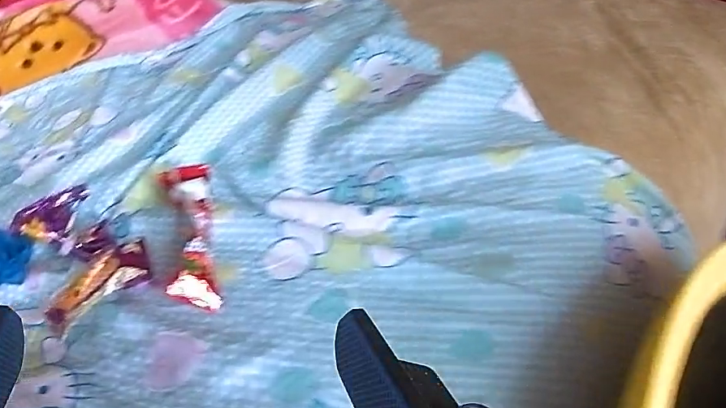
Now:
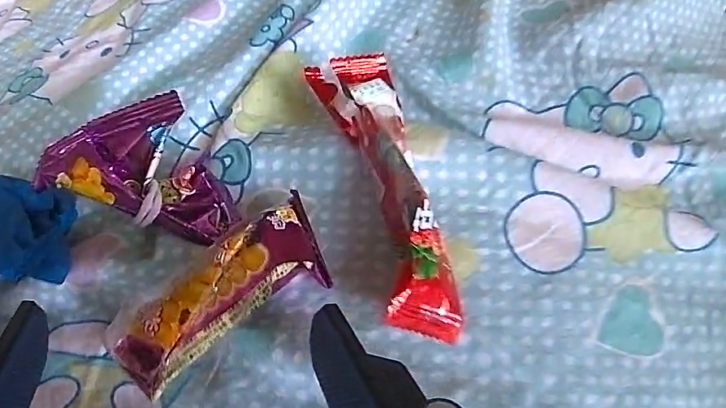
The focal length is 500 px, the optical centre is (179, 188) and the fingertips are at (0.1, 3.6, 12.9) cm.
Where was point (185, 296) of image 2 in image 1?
[77, 284]
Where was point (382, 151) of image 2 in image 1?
[191, 217]
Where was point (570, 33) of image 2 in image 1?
[345, 141]
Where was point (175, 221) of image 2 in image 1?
[81, 252]
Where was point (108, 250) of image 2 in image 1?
[46, 268]
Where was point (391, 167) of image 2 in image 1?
[188, 224]
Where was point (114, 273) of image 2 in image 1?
[48, 280]
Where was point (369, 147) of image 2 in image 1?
[186, 216]
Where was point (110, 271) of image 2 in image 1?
[46, 279]
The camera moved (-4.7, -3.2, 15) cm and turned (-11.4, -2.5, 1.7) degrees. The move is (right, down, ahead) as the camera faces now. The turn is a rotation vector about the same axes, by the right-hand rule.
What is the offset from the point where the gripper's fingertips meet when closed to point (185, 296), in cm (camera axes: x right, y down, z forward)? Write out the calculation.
In image 1: (77, 284)
Lens distortion: small
Corrected for the turn = (77, 284) rotated by (11.4, 2.5, -1.7) degrees = (103, 186)
Parallax in y = 186 - 296 = -110 px
Pixels from centre = 186 - 188 = -2 px
Depth = (focal length * move down - pixels from centre * move ahead) / parallax = (500 * (-3.2) - (-2) * 15) / (-110) = (-1600 - (-30)) / (-110) = -1570 / (-110) = 14.3 cm
Right of the camera = (x - centre x) * depth / focal length = (185 - 179) * 14.3 / 500 = 0.2 cm
Down from the camera = (y - centre y) * depth / focal length = (296 - 188) * 14.3 / 500 = 3.1 cm
From the fingertips = (right, down, depth) - fingertips = (0.2, 3.1, 14.3) - (0.1, 3.6, 12.9) = (0.1, -0.5, 1.4) cm
If I closed now, would that point be between the fingertips? maybe
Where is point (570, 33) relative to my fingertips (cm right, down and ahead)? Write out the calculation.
In image 1: (345, 141)
Lens distortion: too large to triangulate
Estimated depth ≈ 16.5 cm
Right of the camera ≈ 17.6 cm
Down from the camera ≈ -7.0 cm
From the fingertips = (right, down, depth) - fingertips = (17.6, -7.0, 16.5) - (0.1, 3.6, 12.9) = (17.5, -10.6, 3.6) cm
If I closed now, would that point be between the fingertips? no
